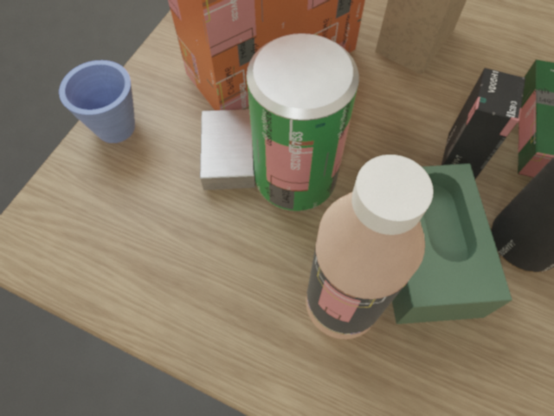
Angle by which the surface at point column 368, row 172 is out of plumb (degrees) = 90
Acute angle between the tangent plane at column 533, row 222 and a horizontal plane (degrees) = 90
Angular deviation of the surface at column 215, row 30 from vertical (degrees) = 0
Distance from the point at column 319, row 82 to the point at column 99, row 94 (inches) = 8
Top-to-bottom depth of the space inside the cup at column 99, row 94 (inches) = 2
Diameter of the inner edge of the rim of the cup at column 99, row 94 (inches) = 2
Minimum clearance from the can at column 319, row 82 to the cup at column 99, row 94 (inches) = 4
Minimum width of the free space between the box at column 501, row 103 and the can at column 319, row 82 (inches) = 3
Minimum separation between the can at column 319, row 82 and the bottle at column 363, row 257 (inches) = 2
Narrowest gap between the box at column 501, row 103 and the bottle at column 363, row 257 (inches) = 4
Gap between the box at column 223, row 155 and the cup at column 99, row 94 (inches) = 2
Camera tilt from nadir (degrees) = 27
